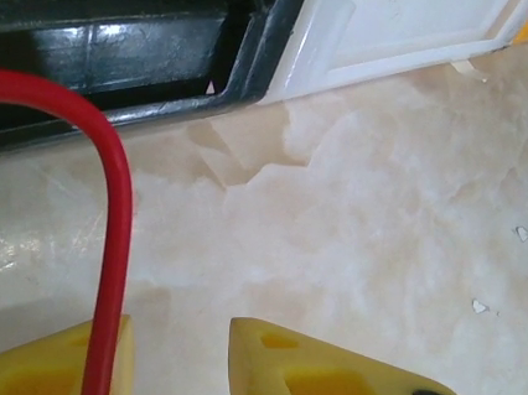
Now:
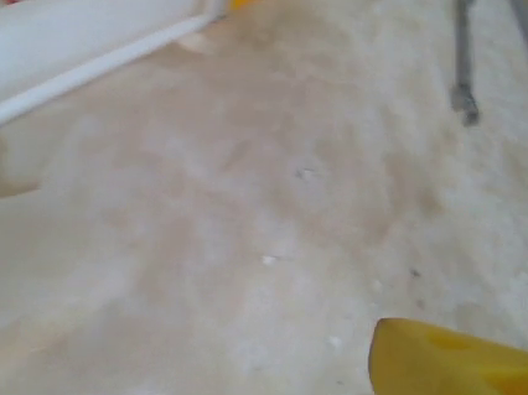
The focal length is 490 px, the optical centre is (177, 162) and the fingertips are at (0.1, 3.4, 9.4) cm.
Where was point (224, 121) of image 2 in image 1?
[458, 155]
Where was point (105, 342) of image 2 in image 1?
[335, 330]
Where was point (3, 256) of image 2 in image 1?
[271, 218]
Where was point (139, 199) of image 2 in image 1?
[380, 204]
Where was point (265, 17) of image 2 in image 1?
[506, 67]
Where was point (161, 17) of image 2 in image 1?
[458, 33]
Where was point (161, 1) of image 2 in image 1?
[466, 16]
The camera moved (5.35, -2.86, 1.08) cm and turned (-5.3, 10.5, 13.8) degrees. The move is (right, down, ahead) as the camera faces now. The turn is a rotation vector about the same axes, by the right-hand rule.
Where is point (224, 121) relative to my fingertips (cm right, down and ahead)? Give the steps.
Match in image 1: (458, 155)
Lens distortion: small
Corrected for the turn = (458, 155) rotated by (5.3, -10.5, -13.8) degrees = (338, 60)
Shift in x = 338 - 224 = 114 px
Pixels from centre = 338 - 177 = 161 px
Depth = (focal length × move right - pixels from centre × move ahead) / shift = (490 × 5.35 - 161 × 1.08) / 114 = (2621.5 - 173.88) / 114 = 2447.62 / 114 = 21.5 cm
Right of the camera = (x - centre x) × depth / focal length = (224 - 177) × 21.5 / 490 = 2.1 cm
Down from the camera = (y - centre y) × depth / focal length = (121 - 162) × 21.5 / 490 = -1.8 cm
From the fingertips = (right, down, depth) - fingertips = (2.1, -1.8, 21.5) - (0.1, 3.4, 9.4) = (2.0, -5.2, 12.1) cm
Is that point where the fingertips would close? no
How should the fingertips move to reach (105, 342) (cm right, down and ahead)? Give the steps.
Match in image 1: (335, 330)
Lens distortion: small
Corrected for the turn = (335, 330) rotated by (5.3, -10.5, -13.8) degrees = (266, 246)
Shift in x = 266 - 105 = 161 px
Pixels from centre = 266 - 177 = 89 px
Depth = (focal length × move right - pixels from centre × move ahead) / shift = (490 × 5.35 - 89 × 1.08) / 161 = (2621.5 - 96.12) / 161 = 2525.38 / 161 = 15.7 cm
Right of the camera = (x - centre x) × depth / focal length = (105 - 177) × 15.7 / 490 = -2.3 cm
Down from the camera = (y - centre y) × depth / focal length = (342 - 162) × 15.7 / 490 = 5.8 cm
From the fingertips = (right, down, depth) - fingertips = (-2.3, 5.8, 15.7) - (0.1, 3.4, 9.4) = (-2.4, 2.4, 6.3) cm
Is that point where the fingertips would close? no
